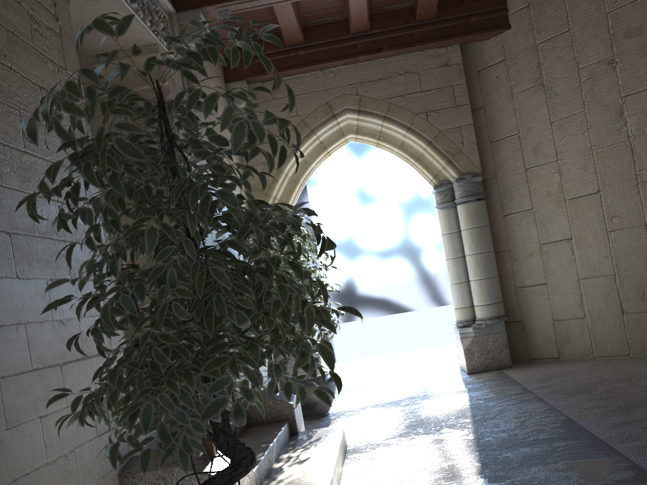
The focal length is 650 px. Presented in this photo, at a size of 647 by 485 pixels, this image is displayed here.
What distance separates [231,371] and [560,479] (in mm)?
1783

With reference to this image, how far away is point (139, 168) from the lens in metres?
1.57

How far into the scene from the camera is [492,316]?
226 inches

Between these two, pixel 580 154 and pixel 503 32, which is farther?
pixel 503 32

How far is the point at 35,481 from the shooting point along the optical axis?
181 centimetres

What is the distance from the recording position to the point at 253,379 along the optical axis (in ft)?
4.55

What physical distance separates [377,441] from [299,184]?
2990mm

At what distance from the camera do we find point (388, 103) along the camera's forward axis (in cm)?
600

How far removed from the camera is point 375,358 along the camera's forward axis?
28.0 feet

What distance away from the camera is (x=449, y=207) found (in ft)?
19.7

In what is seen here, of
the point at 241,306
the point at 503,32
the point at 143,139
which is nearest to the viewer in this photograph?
the point at 241,306

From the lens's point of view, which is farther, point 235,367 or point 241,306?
point 241,306

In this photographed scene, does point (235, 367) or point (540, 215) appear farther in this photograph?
point (540, 215)

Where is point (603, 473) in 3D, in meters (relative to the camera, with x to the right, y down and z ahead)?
(1.13, 0.93, 2.54)

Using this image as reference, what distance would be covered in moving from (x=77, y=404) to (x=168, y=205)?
21.2 inches

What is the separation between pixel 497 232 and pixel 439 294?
70.6 inches

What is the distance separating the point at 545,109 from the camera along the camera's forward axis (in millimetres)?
5610

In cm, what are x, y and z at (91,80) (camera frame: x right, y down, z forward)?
(-50, -35, 145)

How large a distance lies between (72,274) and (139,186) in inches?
29.4

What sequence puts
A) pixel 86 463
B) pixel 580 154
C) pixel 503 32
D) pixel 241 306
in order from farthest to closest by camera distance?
pixel 503 32
pixel 580 154
pixel 86 463
pixel 241 306

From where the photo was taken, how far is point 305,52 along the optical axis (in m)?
5.95

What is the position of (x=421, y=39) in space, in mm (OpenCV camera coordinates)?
(865, -1783, 5882)

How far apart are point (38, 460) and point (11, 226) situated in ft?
2.24
